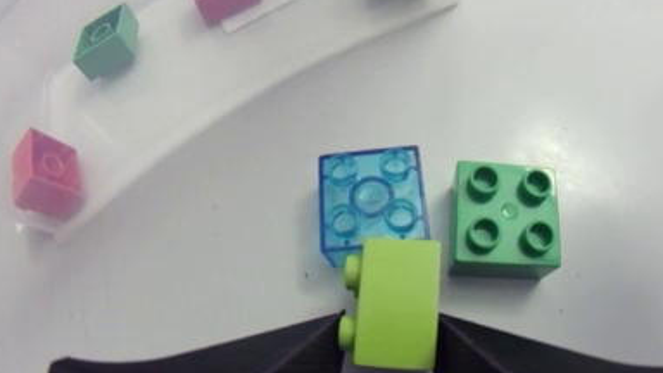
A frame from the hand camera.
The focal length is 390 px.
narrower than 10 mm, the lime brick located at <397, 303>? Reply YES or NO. NO
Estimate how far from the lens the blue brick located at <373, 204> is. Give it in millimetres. 114 mm
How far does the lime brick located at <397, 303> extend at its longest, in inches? 1.4 in
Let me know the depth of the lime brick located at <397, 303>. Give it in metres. 0.099 m
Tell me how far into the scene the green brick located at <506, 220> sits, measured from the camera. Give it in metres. 0.109 m
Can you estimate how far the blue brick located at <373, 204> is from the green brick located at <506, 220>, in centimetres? 3.9 cm
